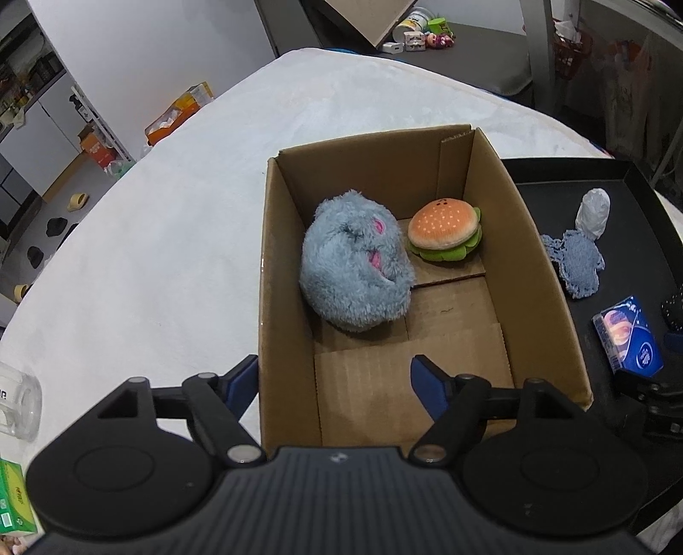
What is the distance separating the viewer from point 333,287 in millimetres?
187

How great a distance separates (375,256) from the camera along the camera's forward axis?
0.201 meters

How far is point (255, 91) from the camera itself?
0.500 m

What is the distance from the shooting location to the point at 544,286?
0.470 ft

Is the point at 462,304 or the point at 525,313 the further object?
the point at 462,304

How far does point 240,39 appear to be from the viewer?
1144mm

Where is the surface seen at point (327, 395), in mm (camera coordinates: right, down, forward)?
(-7, 78, 216)

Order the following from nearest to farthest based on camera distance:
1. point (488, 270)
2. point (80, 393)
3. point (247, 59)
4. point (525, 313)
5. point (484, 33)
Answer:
point (525, 313) → point (488, 270) → point (80, 393) → point (484, 33) → point (247, 59)

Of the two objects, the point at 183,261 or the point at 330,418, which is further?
the point at 183,261

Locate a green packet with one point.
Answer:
[15,500]

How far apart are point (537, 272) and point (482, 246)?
0.083 m

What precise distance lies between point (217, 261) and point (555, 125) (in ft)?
1.454

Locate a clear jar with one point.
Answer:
(16,405)

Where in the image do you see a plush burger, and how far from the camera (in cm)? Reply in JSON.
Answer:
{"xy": [444, 230], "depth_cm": 21.7}

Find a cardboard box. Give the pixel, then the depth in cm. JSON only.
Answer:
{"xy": [273, 265], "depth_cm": 18.1}

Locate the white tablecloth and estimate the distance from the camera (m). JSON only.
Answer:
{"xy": [149, 255], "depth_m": 0.353}

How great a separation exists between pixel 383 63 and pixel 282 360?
0.510m

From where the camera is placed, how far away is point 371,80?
16.77 inches

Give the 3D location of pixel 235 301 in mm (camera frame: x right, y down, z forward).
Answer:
(-94, 15, 286)

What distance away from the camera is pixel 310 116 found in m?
0.412

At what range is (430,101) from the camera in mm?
369

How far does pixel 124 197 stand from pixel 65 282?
18.2 centimetres

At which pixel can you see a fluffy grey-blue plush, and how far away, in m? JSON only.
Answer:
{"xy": [354, 265], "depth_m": 0.192}
